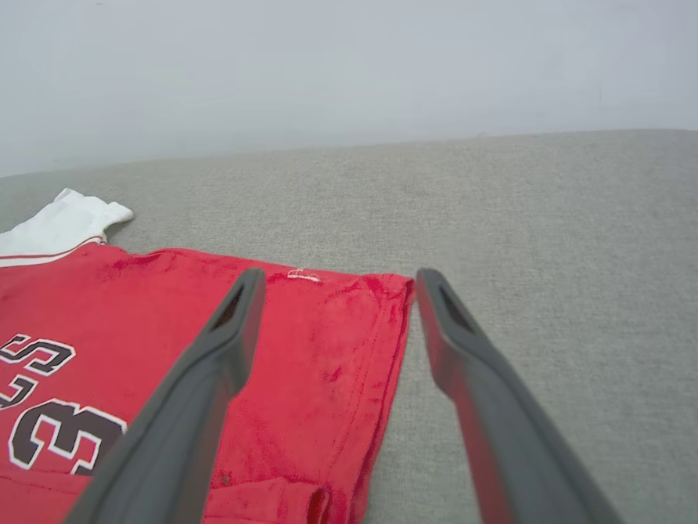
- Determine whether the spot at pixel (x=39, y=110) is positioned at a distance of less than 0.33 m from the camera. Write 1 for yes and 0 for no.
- 0
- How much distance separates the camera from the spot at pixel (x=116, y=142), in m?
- 0.648 m.
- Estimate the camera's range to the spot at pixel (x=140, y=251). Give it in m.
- 0.330 m.
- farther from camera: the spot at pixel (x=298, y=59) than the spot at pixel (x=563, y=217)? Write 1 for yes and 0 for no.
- 1
